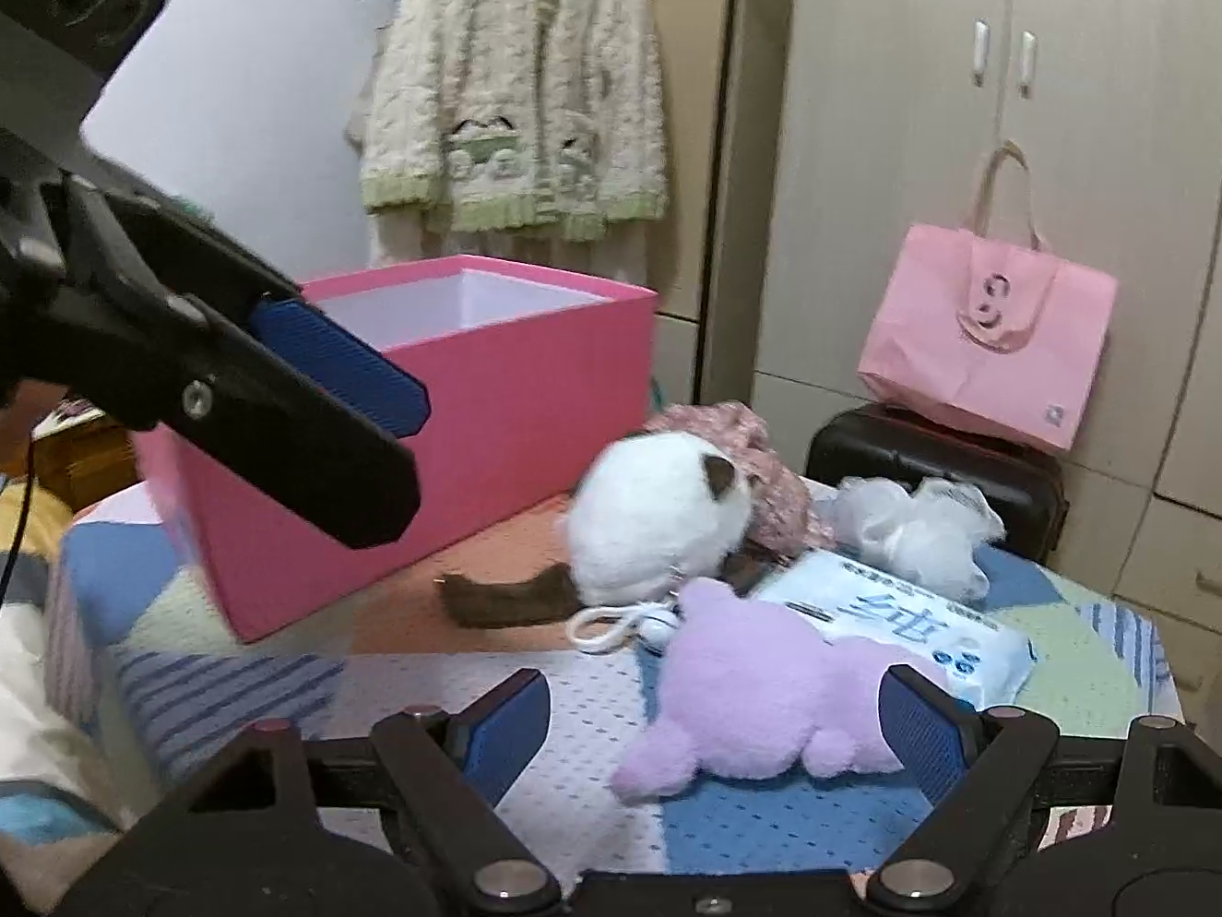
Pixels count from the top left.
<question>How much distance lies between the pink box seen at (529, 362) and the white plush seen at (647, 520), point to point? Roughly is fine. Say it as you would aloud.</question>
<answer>Twelve centimetres</answer>
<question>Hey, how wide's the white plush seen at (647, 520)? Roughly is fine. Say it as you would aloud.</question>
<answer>Eight centimetres</answer>
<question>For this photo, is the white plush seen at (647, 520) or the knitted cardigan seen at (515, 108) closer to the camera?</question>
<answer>The white plush</answer>
